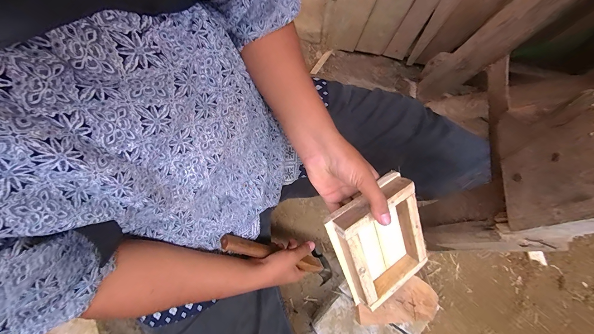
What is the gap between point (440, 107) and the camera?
26.73 inches

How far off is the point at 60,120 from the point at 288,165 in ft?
1.06

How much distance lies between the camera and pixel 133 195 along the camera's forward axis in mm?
240

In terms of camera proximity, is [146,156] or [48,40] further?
[146,156]

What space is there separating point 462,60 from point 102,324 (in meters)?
0.88

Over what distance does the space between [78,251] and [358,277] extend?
1.095 feet

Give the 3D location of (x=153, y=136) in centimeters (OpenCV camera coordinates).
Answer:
(-13.6, -2.9, 24.6)

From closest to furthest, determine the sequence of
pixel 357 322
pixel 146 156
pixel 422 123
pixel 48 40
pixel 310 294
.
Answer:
1. pixel 48 40
2. pixel 146 156
3. pixel 422 123
4. pixel 357 322
5. pixel 310 294

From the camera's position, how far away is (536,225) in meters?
0.28

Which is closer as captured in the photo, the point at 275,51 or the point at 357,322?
the point at 275,51

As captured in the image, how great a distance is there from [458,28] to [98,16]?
819 millimetres

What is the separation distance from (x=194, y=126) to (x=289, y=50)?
16.0cm

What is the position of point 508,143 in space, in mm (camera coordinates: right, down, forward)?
(278, -31, 342)

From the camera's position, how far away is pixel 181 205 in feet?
1.02

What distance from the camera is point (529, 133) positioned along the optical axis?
0.32 m

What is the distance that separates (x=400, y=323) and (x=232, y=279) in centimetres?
43.6

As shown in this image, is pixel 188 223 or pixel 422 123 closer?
pixel 188 223

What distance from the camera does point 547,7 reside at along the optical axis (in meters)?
0.38

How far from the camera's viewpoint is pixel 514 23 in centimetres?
43.6

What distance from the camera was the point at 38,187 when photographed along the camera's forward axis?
0.650 feet

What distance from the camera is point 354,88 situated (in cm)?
51.1

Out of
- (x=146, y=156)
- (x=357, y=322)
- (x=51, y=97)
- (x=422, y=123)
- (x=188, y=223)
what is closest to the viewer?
(x=51, y=97)

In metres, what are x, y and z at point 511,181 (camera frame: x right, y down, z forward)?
(0.269, 0.018, 0.325)
